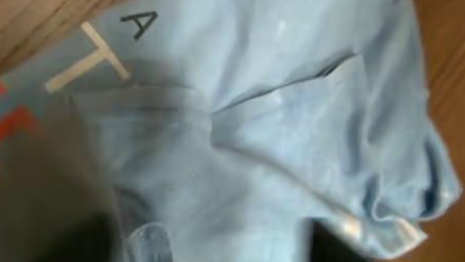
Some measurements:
Is the blue shirt located at <296, 46> to your left, gripper-wise? Yes or no? Answer: No.
gripper pushed 0.05 m where it points... still short of the blue shirt located at <296, 46>? Yes or no? Answer: Yes.
Per the end effector's camera, does it need to go up or down to point at the blue shirt located at <296, 46>? Answer: Up.
